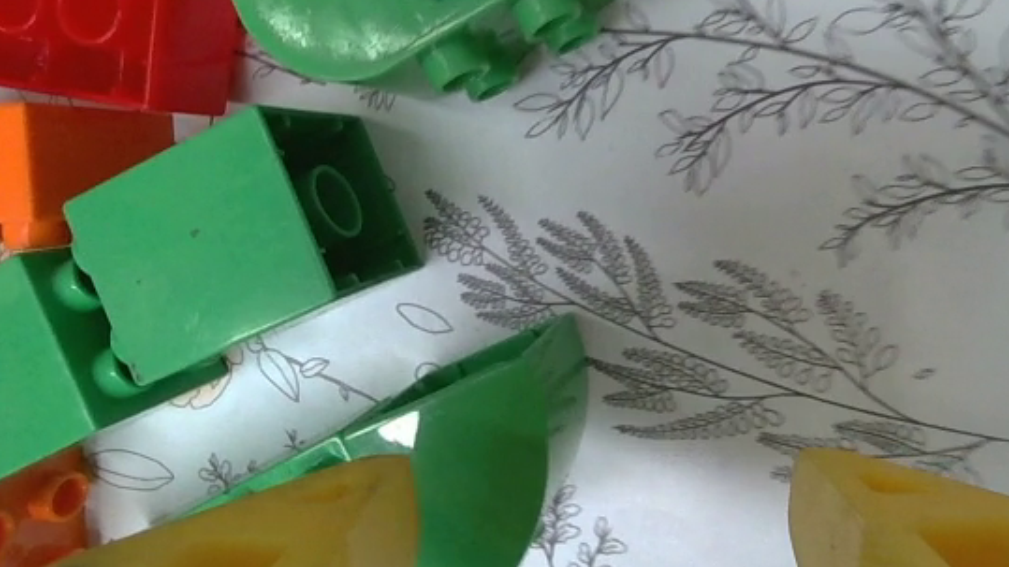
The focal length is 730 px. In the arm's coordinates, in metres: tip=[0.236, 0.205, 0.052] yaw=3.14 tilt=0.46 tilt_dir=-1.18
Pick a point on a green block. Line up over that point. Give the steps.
Green block: at (195, 244)
Spot straight below the gripper: (642, 401)
Offset right in the picture ≈ -0.063 m
Offset up in the picture ≈ 0.031 m
Picture right, in the arm's axes = (cos(yaw), sin(yaw)) = (cos(3.14), sin(3.14)) = (-1.000, 0.002)
Picture up, in the arm's axes = (-sin(yaw), cos(yaw)) = (-0.002, -1.000)
Move = offset right × picture right + offset up × picture up = -0.063 × (-1.000, 0.002) + 0.031 × (-0.002, -1.000) = (0.063, -0.031) m
Goal = tip + move = (0.236, 0.205) + (0.063, -0.031) = (0.299, 0.174) m
Distance to move = √(0.063² + (-0.031)²) = 0.070 m
Lined up before the move (within 0.02 m)? 0.070 ≥ 0.02, so no
